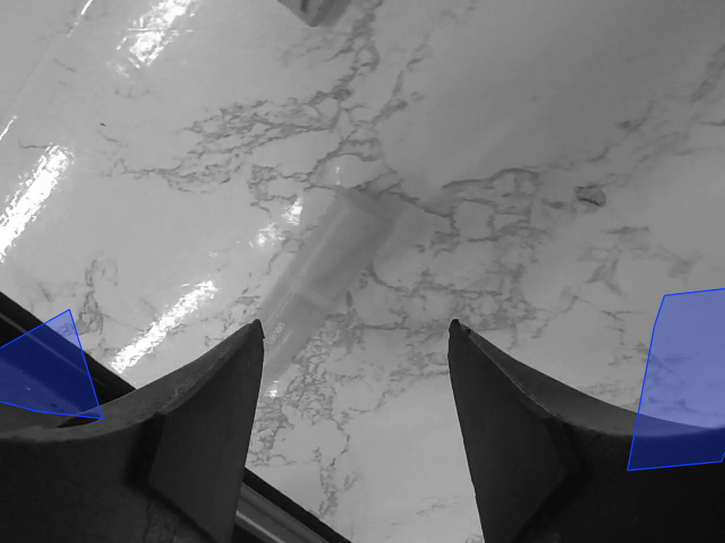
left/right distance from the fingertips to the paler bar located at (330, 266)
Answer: left: 0.009m
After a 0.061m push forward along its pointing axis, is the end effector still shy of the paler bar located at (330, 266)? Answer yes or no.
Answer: no
